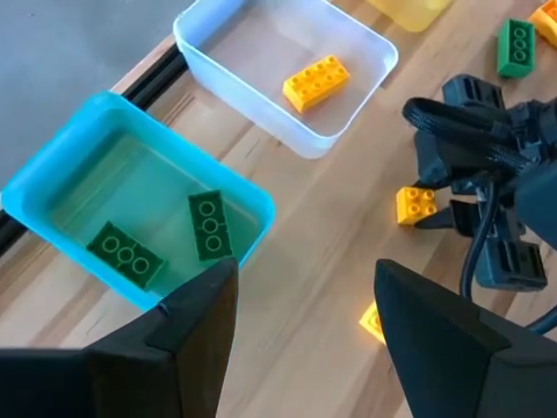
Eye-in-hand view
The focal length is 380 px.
Query: teleop here, will the yellow brick seen at (316, 83) fit between the pads at 46 mm open? (Y/N)
Result: Y
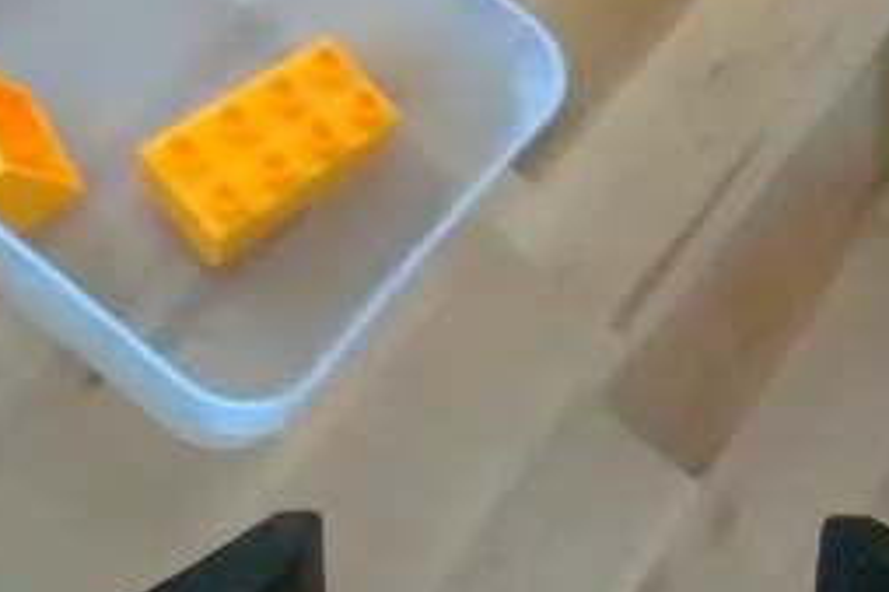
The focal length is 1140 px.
Query: teleop here, will the yellow studded plastic brick seen at (264, 152) fit between the pads at 59 mm open? (Y/N)
Result: Y
